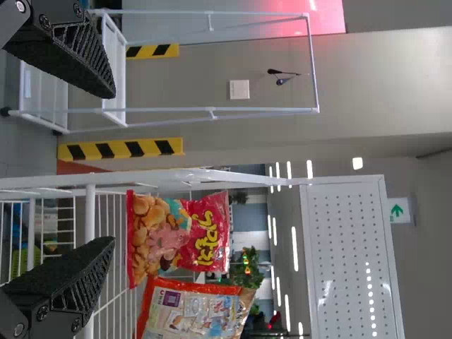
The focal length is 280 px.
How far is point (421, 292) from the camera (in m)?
2.255
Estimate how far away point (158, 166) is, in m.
2.169
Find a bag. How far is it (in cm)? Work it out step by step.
Position in the image: (178, 308)
Endpoints: (141, 307), (245, 319)
Size in the image = √((245 - 141)² + (319 - 307)²) = 105 px
Real size ≈ 20.8 cm
Distance = focal length × real size / size in the image = 280 × 20.8 / 105 = 55.5 cm
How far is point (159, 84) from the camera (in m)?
1.765
